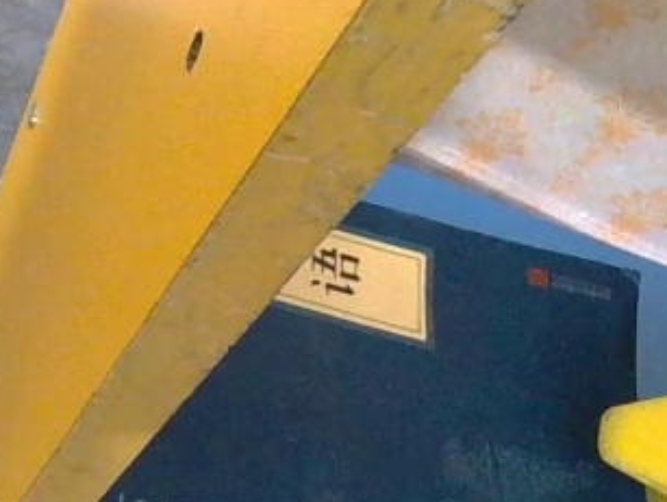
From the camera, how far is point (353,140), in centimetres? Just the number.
8.5
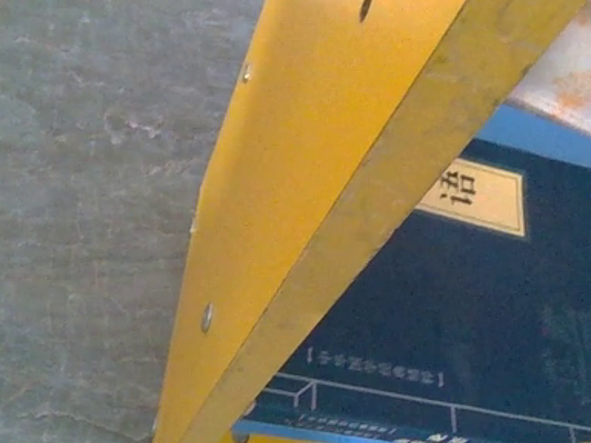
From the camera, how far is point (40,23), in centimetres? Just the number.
44.7
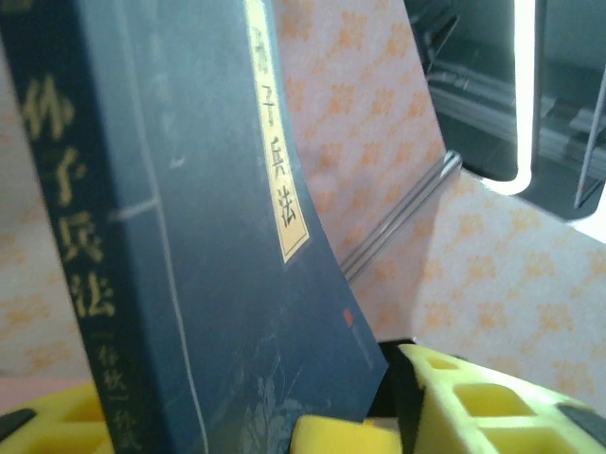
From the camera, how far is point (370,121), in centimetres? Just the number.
62.3
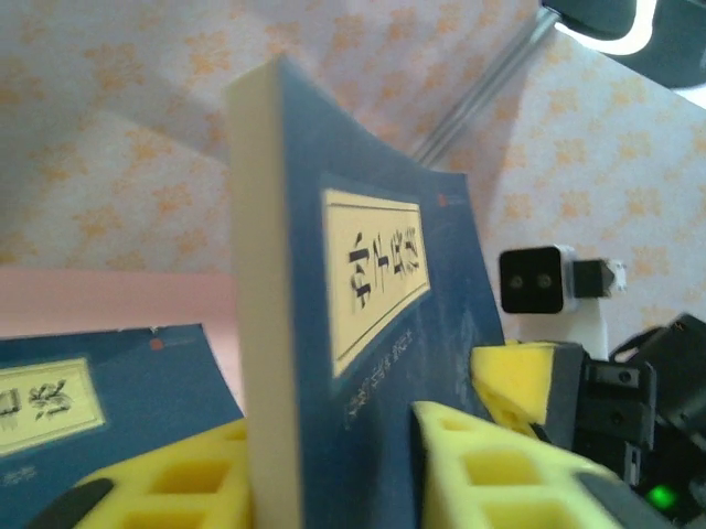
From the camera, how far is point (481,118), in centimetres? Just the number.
82.0
